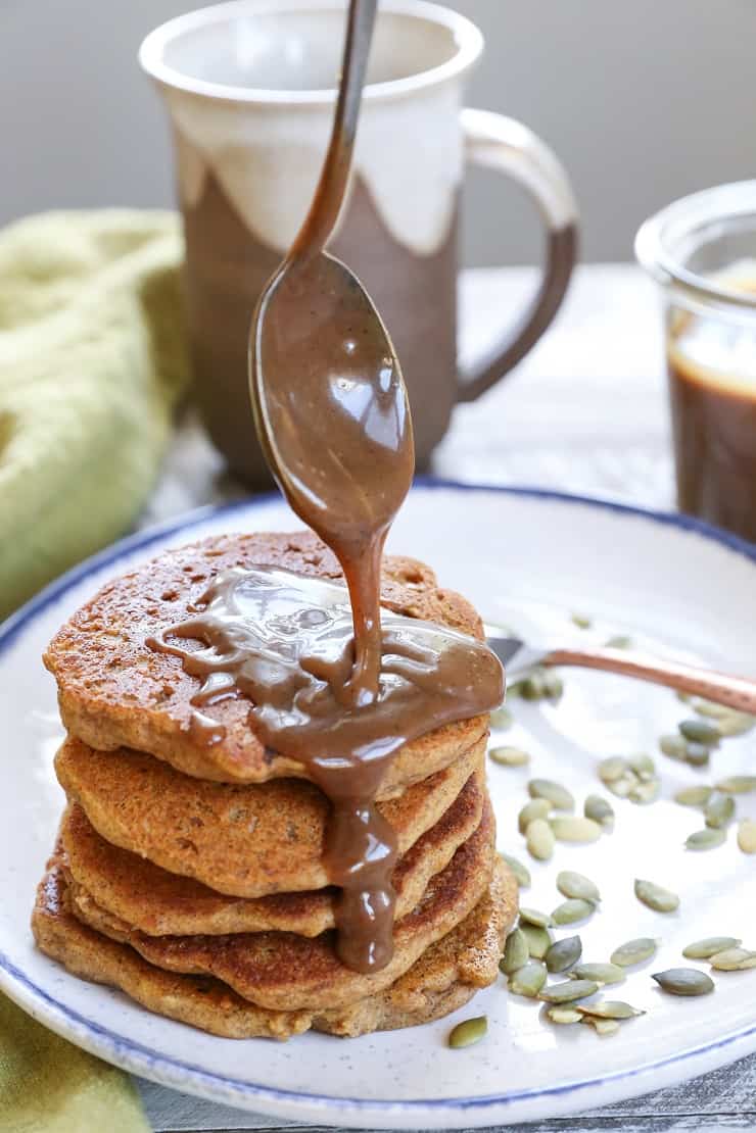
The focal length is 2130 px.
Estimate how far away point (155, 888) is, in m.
0.453
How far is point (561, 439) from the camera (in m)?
0.733
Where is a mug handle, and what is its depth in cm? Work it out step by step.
Position in the image: (557, 218)
Opposite edges: (507, 373), (525, 126)
Size in pixels = sqrt((525 - 507)**2 + (373 - 126)**2) = 248 px
True size ~ 7.7 cm
Depth = focal length * true size / size in pixels = 2130 * 7.7 / 248 = 66.1 cm
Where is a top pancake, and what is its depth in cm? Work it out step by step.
Position in the image: (163, 691)
Opposite edges: (48, 668), (479, 637)
Size in pixels = sqrt((479 - 48)**2 + (668 - 637)**2) = 432 px
True size ~ 9.5 cm
Depth = focal length * true size / size in pixels = 2130 * 9.5 / 432 = 46.8 cm
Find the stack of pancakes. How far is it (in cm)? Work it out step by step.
Position in the image: (252, 830)
Opposite edges: (55, 639), (443, 1013)
Size in pixels = sqrt((443 - 55)**2 + (1013 - 639)**2) = 539 px
True size ~ 11.5 cm
Depth = focal length * true size / size in pixels = 2130 * 11.5 / 539 = 45.4 cm
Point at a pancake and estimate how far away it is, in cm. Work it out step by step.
Position in the image: (246, 1020)
Opposite edges: (39, 945), (494, 976)
Size in pixels = sqrt((494 - 39)**2 + (976 - 945)**2) = 456 px
True size ~ 9.8 cm
Depth = focal length * true size / size in pixels = 2130 * 9.8 / 456 = 45.8 cm
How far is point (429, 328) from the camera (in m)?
0.648
